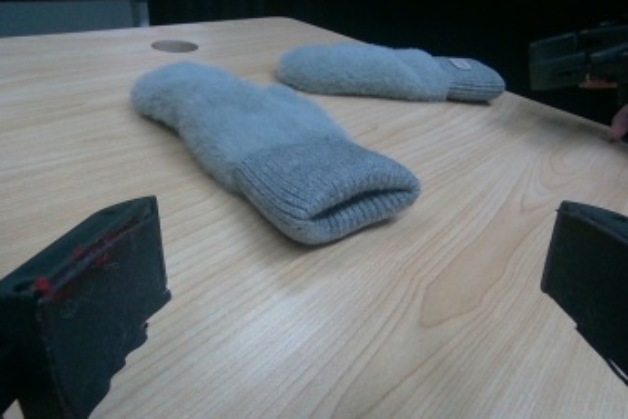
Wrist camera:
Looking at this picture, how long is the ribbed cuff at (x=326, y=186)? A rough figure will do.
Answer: around 3 inches
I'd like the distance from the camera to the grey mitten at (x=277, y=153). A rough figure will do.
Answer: Approximately 8 inches.
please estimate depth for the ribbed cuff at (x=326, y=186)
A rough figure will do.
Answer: The camera is 8 inches from the ribbed cuff at (x=326, y=186).
